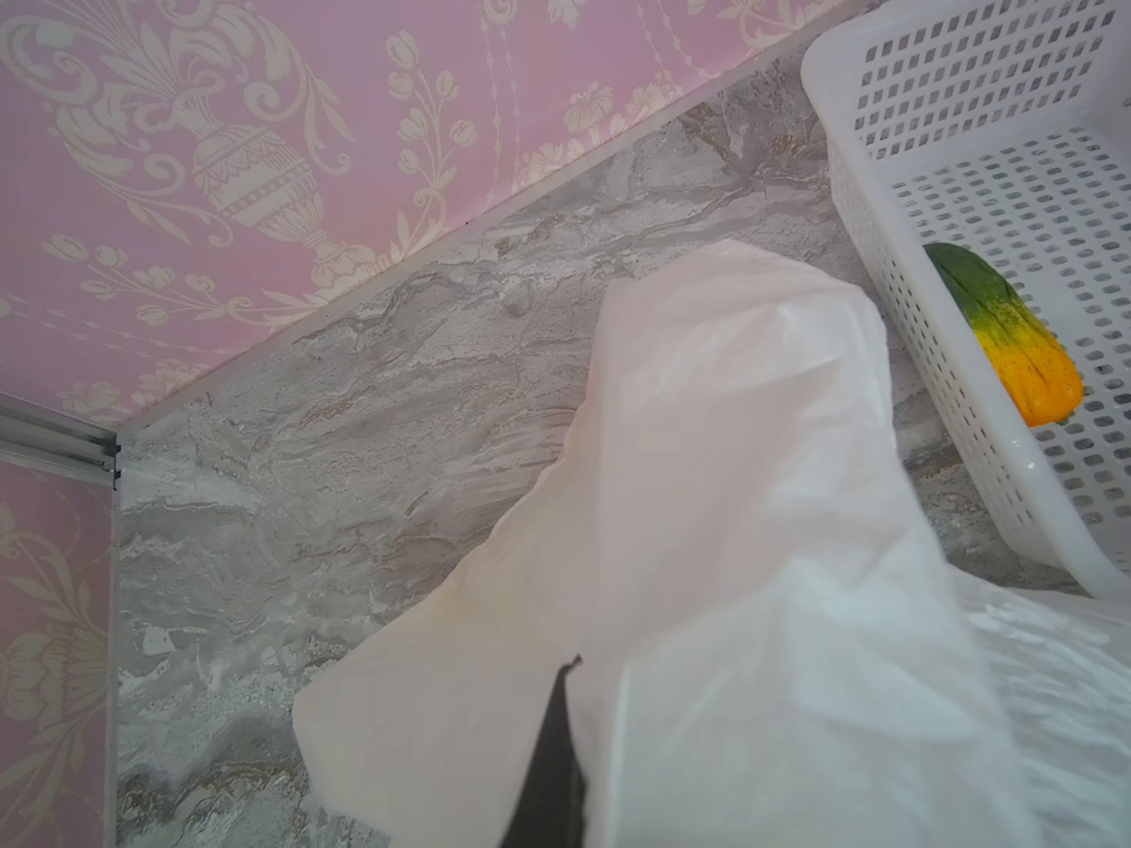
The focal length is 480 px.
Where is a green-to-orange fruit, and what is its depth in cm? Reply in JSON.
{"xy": [1032, 363], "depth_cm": 26.2}
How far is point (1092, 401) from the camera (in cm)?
28.8
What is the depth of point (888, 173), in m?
0.373
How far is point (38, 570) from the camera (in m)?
0.424
